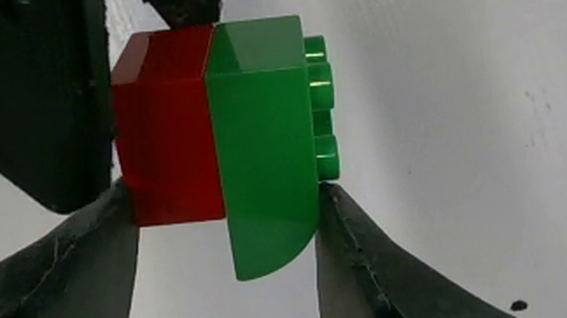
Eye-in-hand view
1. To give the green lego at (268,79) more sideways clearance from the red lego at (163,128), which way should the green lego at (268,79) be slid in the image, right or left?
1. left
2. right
2
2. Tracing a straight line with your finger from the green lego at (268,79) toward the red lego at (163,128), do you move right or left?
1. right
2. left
2
